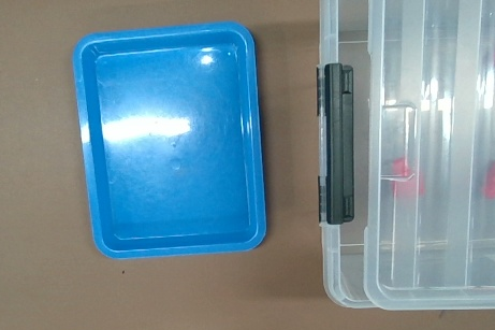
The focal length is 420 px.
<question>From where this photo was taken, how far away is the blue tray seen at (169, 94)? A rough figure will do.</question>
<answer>63 cm</answer>
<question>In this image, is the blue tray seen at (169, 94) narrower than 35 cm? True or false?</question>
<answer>true</answer>
